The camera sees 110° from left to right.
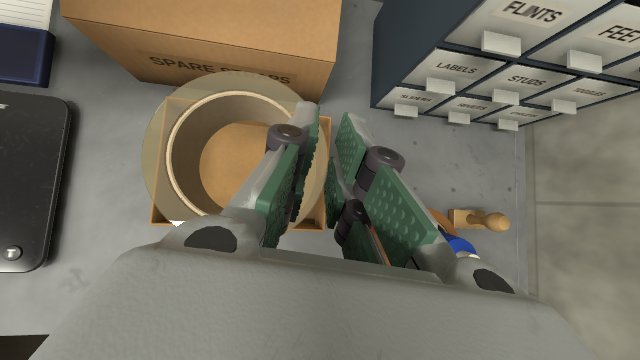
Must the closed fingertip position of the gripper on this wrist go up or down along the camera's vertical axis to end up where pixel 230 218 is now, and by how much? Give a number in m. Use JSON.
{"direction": "down", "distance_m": 0.019}

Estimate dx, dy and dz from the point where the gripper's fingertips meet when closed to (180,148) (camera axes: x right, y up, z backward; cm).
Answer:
(-8.7, 0.8, -0.9)

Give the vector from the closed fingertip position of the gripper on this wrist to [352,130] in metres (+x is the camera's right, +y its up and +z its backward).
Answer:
(0.014, 0.012, 0.021)

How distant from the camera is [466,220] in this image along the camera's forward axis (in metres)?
0.377

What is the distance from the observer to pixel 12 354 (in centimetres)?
94.3

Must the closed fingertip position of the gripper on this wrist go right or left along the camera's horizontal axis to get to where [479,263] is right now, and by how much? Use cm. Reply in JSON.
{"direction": "right", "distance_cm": 3.5}

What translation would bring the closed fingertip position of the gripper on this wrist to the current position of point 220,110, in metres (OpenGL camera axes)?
(-0.068, 0.035, -0.022)

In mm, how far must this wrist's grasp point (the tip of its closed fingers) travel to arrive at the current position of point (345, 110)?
271

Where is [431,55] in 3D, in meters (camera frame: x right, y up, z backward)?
(0.120, 0.135, -0.243)

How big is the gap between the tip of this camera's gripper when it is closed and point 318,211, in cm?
20.4

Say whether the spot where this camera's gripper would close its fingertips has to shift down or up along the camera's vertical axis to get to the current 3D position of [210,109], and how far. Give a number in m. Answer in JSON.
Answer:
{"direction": "up", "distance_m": 0.033}

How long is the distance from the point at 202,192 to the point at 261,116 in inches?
2.77

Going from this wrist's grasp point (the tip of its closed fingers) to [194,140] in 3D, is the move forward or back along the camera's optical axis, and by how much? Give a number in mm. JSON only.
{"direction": "forward", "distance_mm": 25}

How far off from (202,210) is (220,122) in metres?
0.072

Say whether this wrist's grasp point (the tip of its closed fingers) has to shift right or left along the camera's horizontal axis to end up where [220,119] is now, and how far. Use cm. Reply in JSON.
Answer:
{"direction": "left", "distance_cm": 7.3}

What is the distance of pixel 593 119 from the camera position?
16.38 inches

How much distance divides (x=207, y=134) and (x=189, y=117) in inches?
1.39

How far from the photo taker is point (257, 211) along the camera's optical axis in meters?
0.053

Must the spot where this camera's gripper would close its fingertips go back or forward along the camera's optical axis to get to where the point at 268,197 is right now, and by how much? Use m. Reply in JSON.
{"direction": "back", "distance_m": 0.076}

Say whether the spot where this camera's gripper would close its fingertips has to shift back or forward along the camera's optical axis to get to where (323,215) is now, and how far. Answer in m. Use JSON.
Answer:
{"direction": "forward", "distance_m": 0.158}
